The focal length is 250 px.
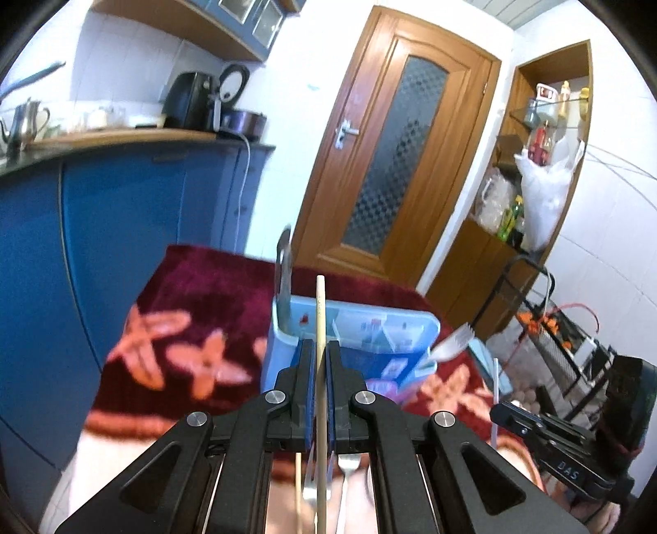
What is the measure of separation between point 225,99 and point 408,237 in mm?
1377

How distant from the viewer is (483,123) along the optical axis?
42.42 inches

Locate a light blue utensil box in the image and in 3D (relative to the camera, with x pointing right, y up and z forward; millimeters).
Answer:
(382, 333), at (68, -60, 281)

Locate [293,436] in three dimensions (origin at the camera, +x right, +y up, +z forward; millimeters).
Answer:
(-9, -47, 67)

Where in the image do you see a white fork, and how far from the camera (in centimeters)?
[452,345], 27.2 centimeters

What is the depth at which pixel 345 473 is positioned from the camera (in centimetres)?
19.3

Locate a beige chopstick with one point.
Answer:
(319, 312)

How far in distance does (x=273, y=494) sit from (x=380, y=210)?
4.795 feet

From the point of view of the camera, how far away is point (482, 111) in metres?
1.039

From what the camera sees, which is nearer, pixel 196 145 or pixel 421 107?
pixel 196 145

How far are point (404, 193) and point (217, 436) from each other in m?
1.510

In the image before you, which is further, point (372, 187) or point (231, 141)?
point (372, 187)

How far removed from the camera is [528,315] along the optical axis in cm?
49.3

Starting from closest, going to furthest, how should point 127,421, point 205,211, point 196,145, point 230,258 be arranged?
point 127,421, point 230,258, point 196,145, point 205,211

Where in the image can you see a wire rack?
(567, 325)

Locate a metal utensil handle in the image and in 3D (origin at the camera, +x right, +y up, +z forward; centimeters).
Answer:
(284, 267), at (-3.3, 1.2, 21.9)

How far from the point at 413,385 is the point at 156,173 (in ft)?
2.531

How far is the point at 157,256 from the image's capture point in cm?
71.6

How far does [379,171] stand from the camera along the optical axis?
132.8cm

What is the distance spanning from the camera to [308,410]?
0.250 ft

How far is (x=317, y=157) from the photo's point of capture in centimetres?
132.9

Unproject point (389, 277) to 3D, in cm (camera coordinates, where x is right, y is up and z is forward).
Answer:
(42.7, 2.6, 161.3)

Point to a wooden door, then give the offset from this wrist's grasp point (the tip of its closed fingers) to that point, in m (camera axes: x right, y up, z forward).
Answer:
[403, 164], offset (0.456, 0.699, 1.163)
